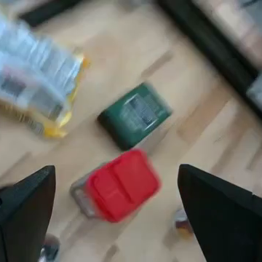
Distance from the claw tips to the red-lidded jar at (116,184) is estimated at 10.6 centimeters.
The horizontal and vertical correction to target the snack packet at (23,68) is 8.9 centimeters to the left and 3.4 centimeters up.
From the viewpoint of this photo, the snack packet at (23,68) is 25.3 centimeters away.
